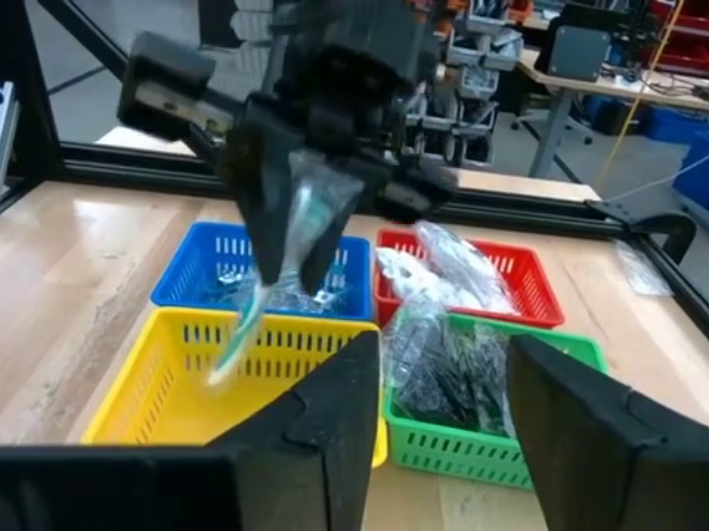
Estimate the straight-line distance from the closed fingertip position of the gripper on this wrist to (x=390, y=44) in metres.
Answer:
0.162

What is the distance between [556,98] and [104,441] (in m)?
2.502

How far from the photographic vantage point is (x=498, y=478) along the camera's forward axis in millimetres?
290

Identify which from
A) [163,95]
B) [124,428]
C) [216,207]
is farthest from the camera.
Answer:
[216,207]

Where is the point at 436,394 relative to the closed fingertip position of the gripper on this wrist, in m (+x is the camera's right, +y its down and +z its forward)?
(0.032, 0.061, 0.184)

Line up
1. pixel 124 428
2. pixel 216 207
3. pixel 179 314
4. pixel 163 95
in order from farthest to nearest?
pixel 216 207 > pixel 179 314 > pixel 124 428 > pixel 163 95

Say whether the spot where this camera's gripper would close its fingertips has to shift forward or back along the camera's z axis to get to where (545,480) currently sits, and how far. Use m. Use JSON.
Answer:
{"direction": "back", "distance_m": 0.027}

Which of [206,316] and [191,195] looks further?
[191,195]

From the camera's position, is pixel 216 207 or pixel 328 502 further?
pixel 216 207

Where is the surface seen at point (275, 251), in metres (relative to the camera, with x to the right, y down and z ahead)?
(-0.037, -0.007, 0.229)

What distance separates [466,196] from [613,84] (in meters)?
1.683

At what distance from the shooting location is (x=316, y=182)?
24.1cm

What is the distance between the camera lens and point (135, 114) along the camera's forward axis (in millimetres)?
241

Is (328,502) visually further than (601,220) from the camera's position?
No

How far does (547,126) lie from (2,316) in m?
2.493

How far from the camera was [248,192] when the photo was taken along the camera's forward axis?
24.2 cm

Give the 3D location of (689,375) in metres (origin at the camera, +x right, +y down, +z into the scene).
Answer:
(0.301, 0.099, 0.400)

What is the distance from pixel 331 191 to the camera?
9.59 inches

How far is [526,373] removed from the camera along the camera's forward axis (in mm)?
88

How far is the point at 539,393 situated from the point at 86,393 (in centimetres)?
33.9

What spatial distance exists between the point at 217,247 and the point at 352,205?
0.706 feet

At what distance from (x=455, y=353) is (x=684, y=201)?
3.272 meters

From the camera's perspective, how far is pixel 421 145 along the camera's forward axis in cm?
213.7

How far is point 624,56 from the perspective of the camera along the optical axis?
225.4 centimetres

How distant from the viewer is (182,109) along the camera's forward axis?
0.239m

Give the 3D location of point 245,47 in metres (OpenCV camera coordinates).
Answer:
(-0.578, -1.171, 2.603)

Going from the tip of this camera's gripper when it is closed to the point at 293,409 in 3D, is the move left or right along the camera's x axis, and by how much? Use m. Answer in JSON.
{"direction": "left", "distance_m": 0.028}
